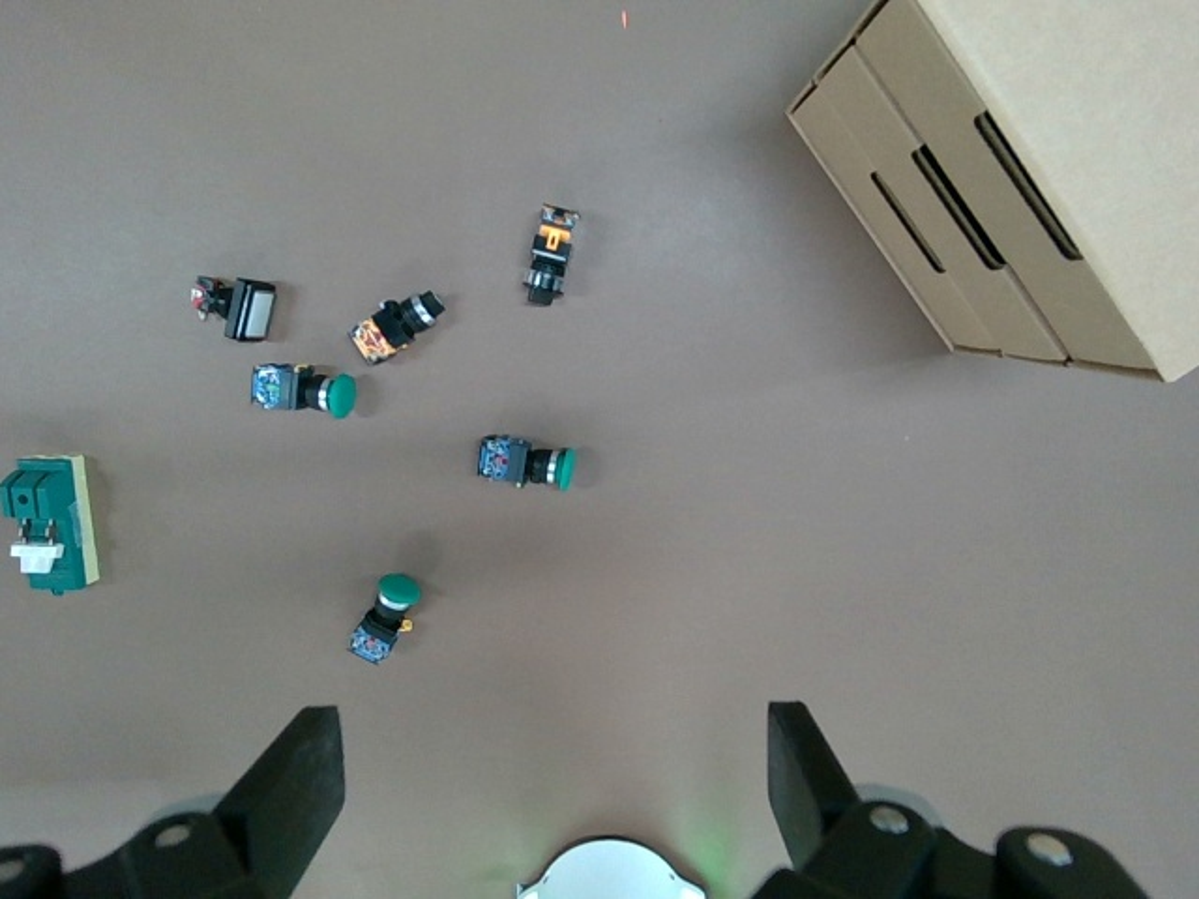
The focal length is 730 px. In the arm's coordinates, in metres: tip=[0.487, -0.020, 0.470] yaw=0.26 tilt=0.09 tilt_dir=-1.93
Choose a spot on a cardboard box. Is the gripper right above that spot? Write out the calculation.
Cardboard box: at (1008, 145)
Going straight down, the gripper lands at: (614, 418)
Gap right in the picture ~ 0.198 m
Gap up in the picture ~ 0.169 m
Picture right, in the arm's axes = (cos(yaw), sin(yaw)) = (cos(0.26), sin(0.26)) = (0.966, 0.257)
Picture up, in the arm's axes = (-sin(yaw), cos(yaw)) = (-0.257, 0.966)
Move = gap right * picture right + gap up * picture up = 0.198 * (0.966, 0.257) + 0.169 * (-0.257, 0.966) = (0.148, 0.214) m
Target = tip + move = (0.487, -0.020) + (0.148, 0.214) = (0.635, 0.194) m
Distance to move = sqrt(0.148**2 + 0.214**2) = 0.260 m
Lined up (within 0.02 m)? 0.260 >= 0.02, so no
